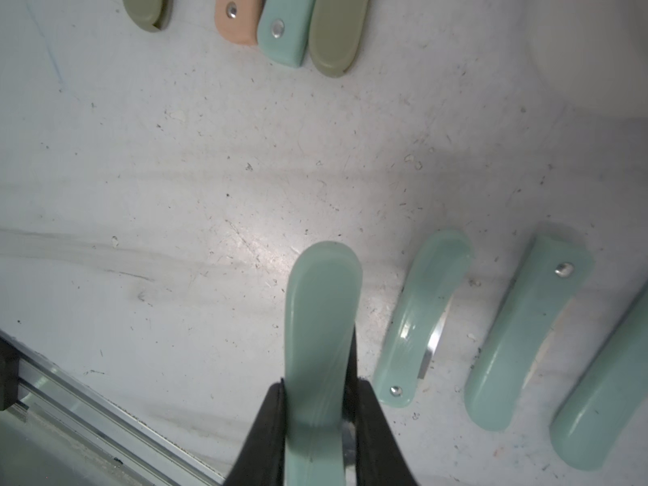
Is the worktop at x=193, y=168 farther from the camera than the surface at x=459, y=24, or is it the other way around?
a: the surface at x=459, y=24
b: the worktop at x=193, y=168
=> b
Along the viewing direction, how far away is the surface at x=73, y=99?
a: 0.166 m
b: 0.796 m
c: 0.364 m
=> a
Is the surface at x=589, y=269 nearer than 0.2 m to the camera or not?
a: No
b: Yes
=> b
